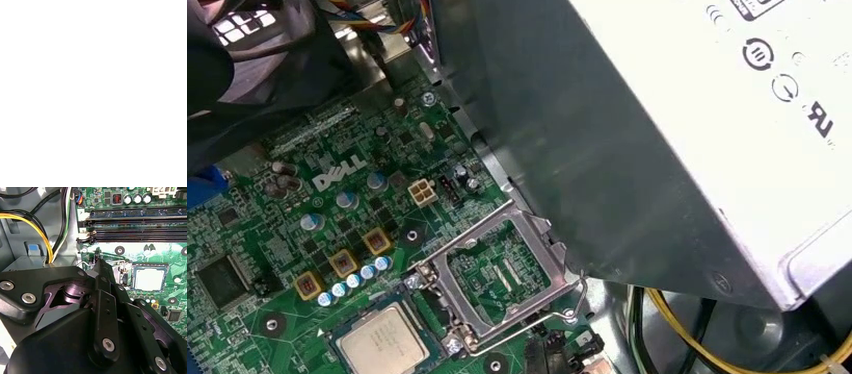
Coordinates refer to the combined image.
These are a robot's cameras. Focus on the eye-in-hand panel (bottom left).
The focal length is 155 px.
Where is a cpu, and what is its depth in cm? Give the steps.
Location: (148, 278)
Opposite edges: (133, 278), (165, 278)
Span in pixels = 165 − 133 = 32 px
Physical span ≈ 3.9 cm
Distance = focal length × physical span / span in pixels = 155 × 3.9 / 32 = 18.9 cm
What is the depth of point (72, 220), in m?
0.184
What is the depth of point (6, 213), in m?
0.128
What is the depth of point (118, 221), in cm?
16.4
